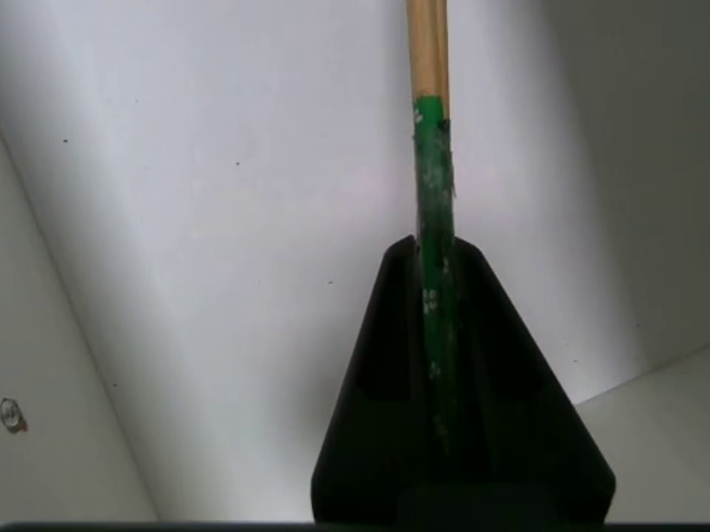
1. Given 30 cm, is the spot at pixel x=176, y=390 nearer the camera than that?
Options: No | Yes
Yes
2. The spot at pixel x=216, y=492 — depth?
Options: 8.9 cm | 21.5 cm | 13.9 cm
21.5 cm
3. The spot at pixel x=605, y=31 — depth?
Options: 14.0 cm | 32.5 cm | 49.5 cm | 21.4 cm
21.4 cm
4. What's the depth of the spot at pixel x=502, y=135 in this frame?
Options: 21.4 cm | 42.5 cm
21.4 cm
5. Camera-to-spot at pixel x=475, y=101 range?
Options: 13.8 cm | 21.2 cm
21.2 cm
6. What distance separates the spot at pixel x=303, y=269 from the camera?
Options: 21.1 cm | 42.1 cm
21.1 cm
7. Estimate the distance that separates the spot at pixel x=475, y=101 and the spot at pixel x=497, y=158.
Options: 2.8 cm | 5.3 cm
2.8 cm
